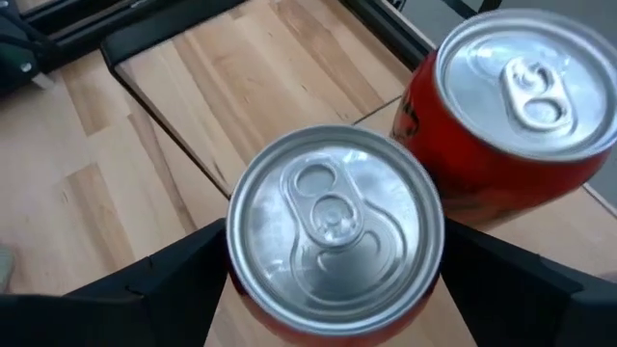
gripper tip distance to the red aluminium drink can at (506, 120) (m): 0.061
